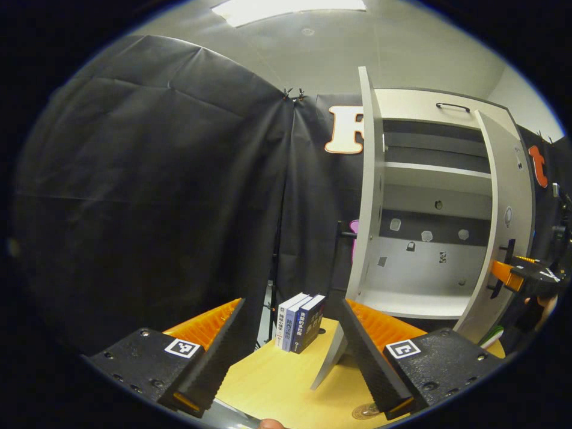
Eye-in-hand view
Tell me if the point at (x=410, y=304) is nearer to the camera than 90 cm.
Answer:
Yes.
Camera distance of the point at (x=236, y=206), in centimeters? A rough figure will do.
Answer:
64
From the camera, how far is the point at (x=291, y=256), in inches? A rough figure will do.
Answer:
34
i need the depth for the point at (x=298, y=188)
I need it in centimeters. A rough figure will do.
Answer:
84
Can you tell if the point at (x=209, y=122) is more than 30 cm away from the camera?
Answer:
Yes.
